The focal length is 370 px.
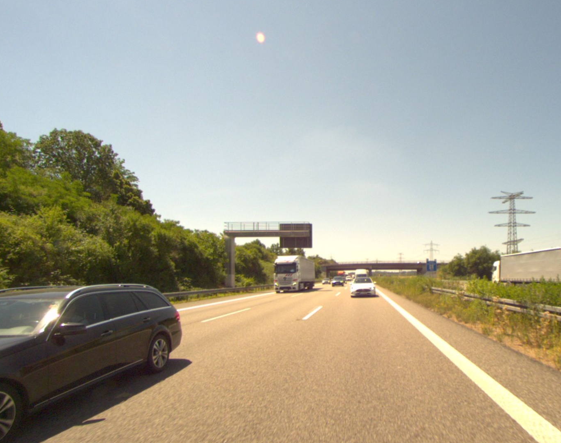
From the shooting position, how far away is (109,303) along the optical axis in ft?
20.0

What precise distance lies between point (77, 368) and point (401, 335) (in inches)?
286

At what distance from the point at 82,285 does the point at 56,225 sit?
623 centimetres

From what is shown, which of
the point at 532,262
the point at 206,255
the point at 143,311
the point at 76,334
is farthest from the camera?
the point at 206,255

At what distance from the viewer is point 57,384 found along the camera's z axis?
14.9ft

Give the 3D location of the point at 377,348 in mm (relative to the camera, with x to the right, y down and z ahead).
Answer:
(2189, 2821, 7881)

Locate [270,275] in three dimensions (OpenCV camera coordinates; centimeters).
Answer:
(-147, 1030, 7165)

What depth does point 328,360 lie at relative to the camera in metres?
6.99

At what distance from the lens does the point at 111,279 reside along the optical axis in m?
30.5

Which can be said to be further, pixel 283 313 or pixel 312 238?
pixel 312 238

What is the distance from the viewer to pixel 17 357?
4.30 meters

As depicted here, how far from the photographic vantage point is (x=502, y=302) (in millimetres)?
9859

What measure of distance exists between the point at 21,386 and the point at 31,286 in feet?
68.6

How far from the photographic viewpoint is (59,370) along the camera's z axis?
469 centimetres

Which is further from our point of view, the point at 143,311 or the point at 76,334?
the point at 143,311

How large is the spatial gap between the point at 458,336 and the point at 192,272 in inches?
1400

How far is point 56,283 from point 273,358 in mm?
21050

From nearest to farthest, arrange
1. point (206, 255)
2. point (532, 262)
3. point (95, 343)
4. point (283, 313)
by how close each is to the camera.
point (95, 343) → point (283, 313) → point (532, 262) → point (206, 255)

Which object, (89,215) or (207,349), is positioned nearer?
(207,349)

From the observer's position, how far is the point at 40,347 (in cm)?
477

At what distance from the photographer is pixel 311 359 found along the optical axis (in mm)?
7222

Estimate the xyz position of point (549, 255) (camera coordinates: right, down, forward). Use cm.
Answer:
(2322, 258, 2836)

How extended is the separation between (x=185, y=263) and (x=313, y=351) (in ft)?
110
